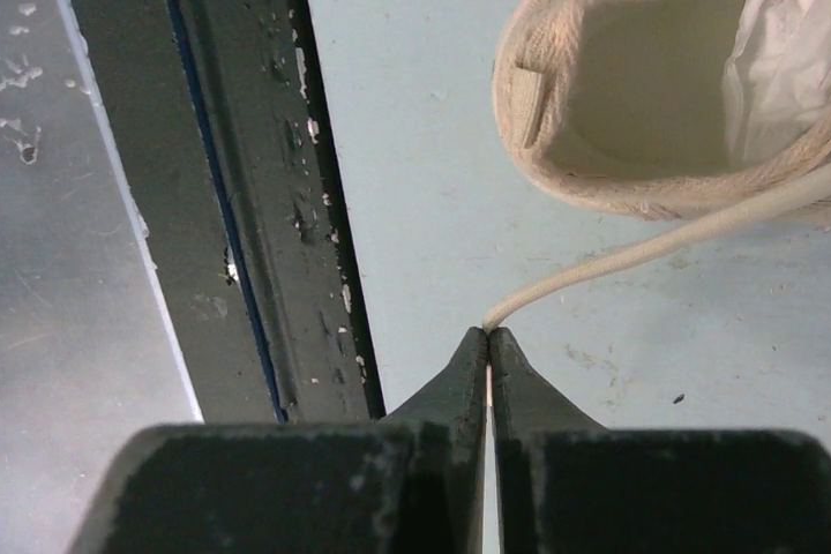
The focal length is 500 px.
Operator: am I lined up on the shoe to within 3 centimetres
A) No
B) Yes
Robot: A
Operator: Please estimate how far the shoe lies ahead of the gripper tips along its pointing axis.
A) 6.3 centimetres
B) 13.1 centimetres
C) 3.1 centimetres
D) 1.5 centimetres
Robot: D
